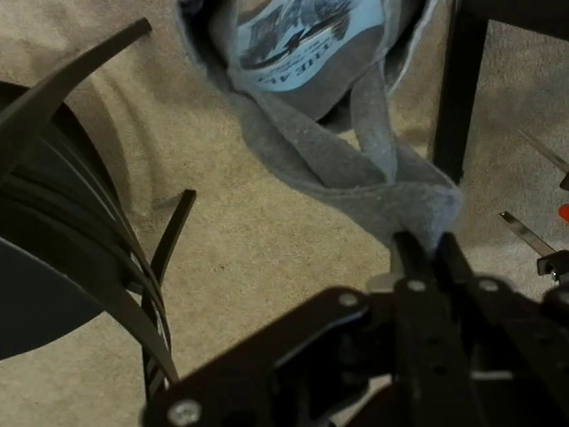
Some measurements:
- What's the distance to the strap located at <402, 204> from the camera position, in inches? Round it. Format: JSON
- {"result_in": 6}
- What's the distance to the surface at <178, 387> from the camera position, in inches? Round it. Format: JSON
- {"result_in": 4}
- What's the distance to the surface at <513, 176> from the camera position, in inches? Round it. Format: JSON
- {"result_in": 52}
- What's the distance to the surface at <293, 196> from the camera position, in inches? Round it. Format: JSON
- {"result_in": 51}
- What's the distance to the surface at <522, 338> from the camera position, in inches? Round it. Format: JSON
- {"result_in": 4}
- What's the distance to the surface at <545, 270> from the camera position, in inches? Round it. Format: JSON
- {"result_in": 22}
